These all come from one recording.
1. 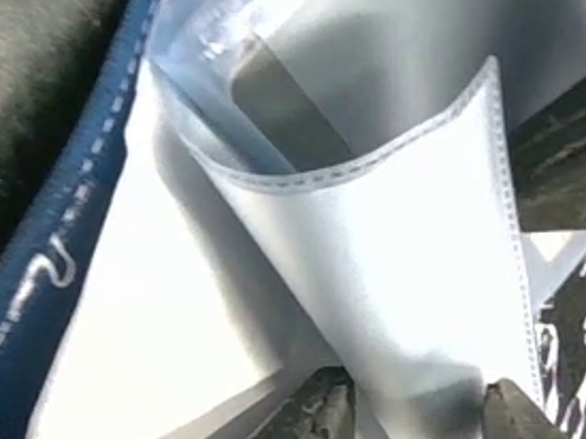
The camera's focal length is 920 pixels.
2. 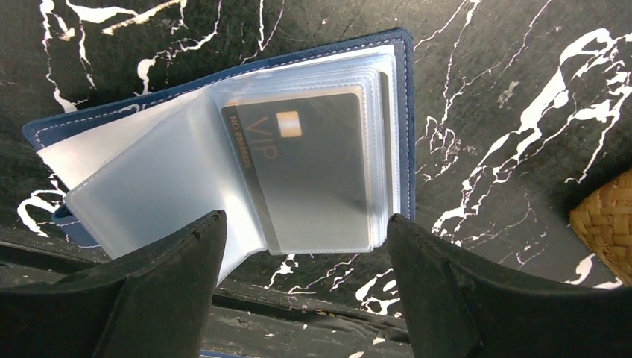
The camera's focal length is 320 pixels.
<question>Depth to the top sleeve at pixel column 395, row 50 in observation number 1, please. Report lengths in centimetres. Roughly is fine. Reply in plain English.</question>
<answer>12 cm, roughly.</answer>
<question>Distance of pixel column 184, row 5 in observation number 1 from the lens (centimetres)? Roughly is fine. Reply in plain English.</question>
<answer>Its depth is about 12 cm.</answer>
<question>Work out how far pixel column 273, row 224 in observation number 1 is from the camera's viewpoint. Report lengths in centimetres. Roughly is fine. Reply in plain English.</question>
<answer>Looks like 11 cm.</answer>
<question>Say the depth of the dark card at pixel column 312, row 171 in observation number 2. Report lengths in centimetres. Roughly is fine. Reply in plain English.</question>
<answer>I'd say 14 cm.</answer>
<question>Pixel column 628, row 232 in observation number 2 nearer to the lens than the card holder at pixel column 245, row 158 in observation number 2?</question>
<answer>No.</answer>
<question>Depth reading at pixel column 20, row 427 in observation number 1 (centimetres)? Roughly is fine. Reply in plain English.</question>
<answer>It's 11 cm away.</answer>
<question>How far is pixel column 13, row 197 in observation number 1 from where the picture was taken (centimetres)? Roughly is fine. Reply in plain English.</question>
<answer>Approximately 12 cm.</answer>
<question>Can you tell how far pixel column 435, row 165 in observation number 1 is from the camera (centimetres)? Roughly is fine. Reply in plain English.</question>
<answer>Roughly 11 cm.</answer>
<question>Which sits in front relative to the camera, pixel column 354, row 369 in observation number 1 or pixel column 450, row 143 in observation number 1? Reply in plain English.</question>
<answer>Going with pixel column 450, row 143 in observation number 1.</answer>
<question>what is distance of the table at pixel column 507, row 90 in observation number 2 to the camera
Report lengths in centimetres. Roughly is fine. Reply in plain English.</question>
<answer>Somewhere near 15 cm.</answer>
